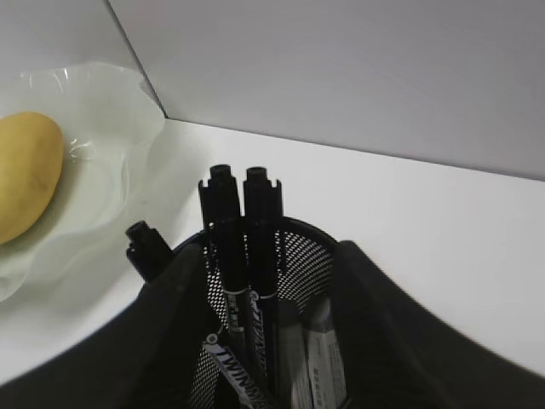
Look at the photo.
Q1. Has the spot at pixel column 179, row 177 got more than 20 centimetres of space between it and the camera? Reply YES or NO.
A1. YES.

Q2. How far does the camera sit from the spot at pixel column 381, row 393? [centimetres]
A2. Approximately 7.9 centimetres.

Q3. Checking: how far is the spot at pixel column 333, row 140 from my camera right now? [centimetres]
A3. About 29.5 centimetres.

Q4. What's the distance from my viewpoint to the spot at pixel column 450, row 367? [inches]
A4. Roughly 2.5 inches.

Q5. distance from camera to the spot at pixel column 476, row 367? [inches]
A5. It's 2.5 inches away.

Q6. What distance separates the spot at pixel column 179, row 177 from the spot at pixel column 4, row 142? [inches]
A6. approx 4.7 inches

